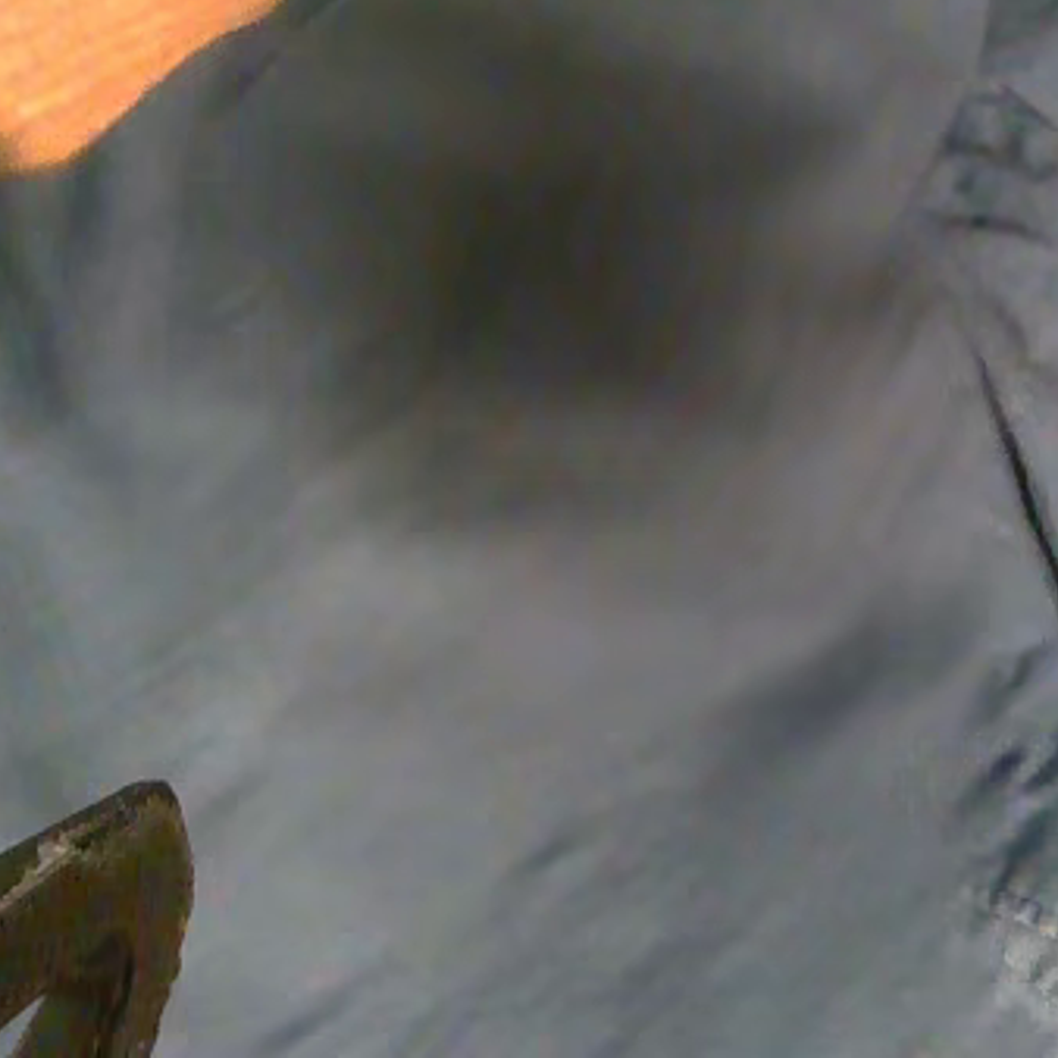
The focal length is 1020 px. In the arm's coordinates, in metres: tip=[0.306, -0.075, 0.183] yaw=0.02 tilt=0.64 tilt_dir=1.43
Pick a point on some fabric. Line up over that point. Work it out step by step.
Fabric: pixel (721, 561)
Where the gripper would land: (598, 754)
Error right in the picture ~ 0.033 m
Error up in the picture ~ 0.052 m
Picture right, in the arm's axes = (cos(yaw), sin(yaw)) = (cos(0.02), sin(0.02)) = (1.000, 0.020)
Picture up, in the arm's axes = (-sin(yaw), cos(yaw)) = (-0.020, 1.000)
Move = error right * picture right + error up * picture up = 0.033 * (1.000, 0.020) + 0.052 * (-0.020, 1.000) = (0.032, 0.053) m
Target = tip + move = (0.306, -0.075) + (0.032, 0.053) = (0.338, -0.022) m
Length of the move = sqrt(0.032**2 + 0.053**2) = 0.062 m
Already lined up (within 0.02 m)? 0.062 >= 0.02, so no
